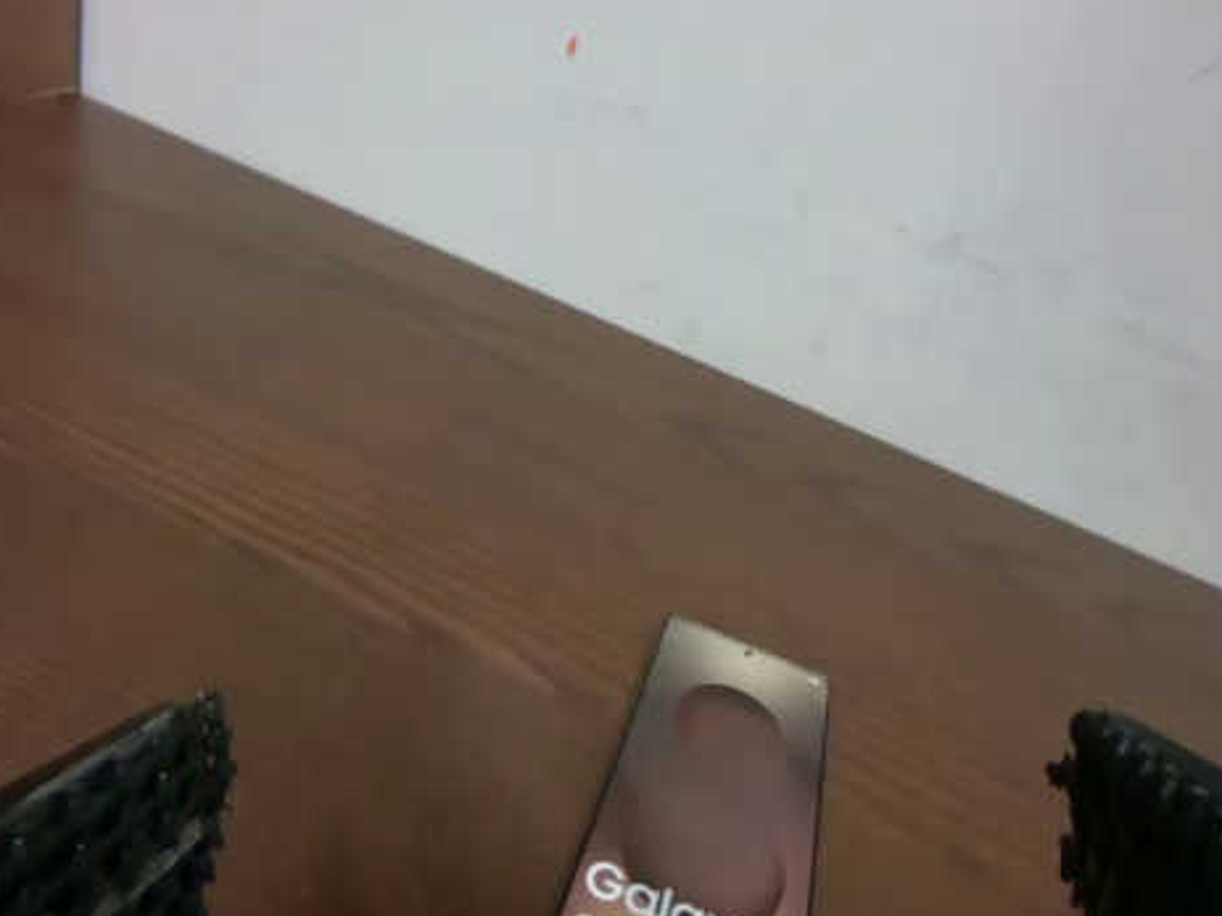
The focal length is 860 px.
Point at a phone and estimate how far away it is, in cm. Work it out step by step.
Position in the image: (698, 853)
Opposite edges: (612, 770), (814, 842)
Apparent span = sqrt((814 - 612)**2 + (842 - 770)**2) = 214 px
Actual span ~ 7.5 cm
Depth = focal length * actual span / apparent span = 860 * 7.5 / 214 = 30.1 cm
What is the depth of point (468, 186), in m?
0.610
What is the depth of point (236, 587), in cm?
31.2
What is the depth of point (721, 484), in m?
0.492
